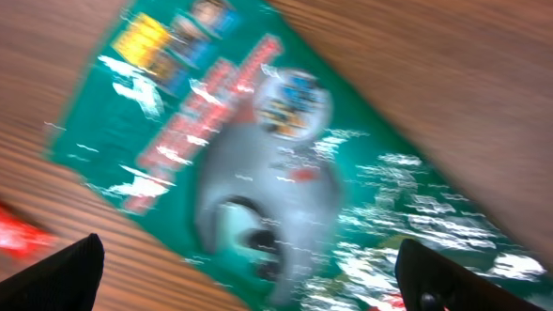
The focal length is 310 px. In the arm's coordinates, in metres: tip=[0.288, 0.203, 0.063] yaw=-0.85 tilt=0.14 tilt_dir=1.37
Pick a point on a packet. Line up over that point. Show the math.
Packet: at (218, 133)
Spot straight below the gripper: (262, 162)
Gap right in the picture: about -0.024 m
Gap up in the picture: about 0.015 m
Picture right, in the arm's axes = (cos(yaw), sin(yaw)) = (cos(-0.85), sin(-0.85)) = (0.660, -0.751)
Picture up, in the arm's axes = (-sin(yaw), cos(yaw)) = (0.751, 0.660)
Move = gap right * picture right + gap up * picture up = -0.024 * (0.660, -0.751) + 0.015 * (0.751, 0.660) = (-0.005, 0.028) m
Goal = tip + move = (0.288, 0.203) + (-0.005, 0.028) = (0.283, 0.231) m
Distance to move = sqrt((-0.005)^2 + 0.028^2) = 0.028 m
Lined up before the move (within 0.02 m)? 0.028 >= 0.02, so no
